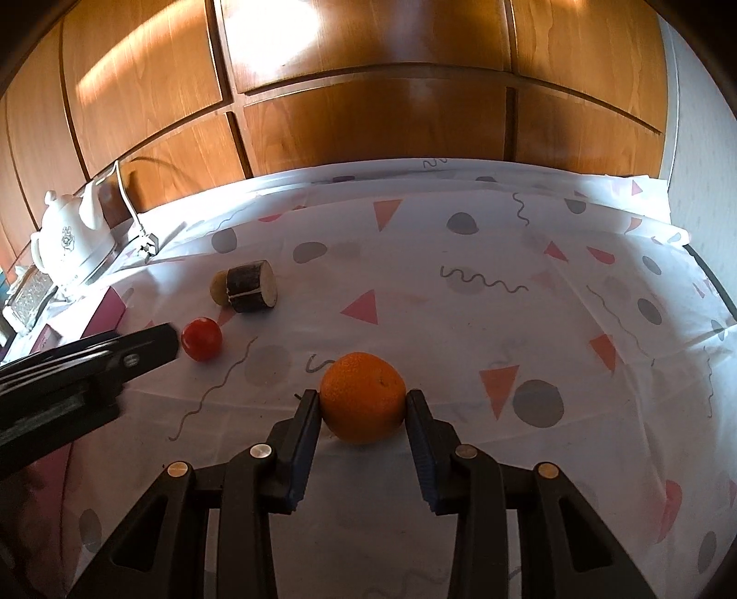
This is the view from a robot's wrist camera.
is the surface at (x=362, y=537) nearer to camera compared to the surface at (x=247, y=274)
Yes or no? yes
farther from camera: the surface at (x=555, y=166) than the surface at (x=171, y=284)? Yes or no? yes
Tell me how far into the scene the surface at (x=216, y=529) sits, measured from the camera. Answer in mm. around 93 millimetres
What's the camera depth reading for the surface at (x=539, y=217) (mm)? around 226 millimetres
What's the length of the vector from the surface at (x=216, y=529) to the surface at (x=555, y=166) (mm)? around 548 millimetres
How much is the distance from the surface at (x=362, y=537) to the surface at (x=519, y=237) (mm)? around 257 millimetres
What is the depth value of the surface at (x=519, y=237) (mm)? around 223 millimetres
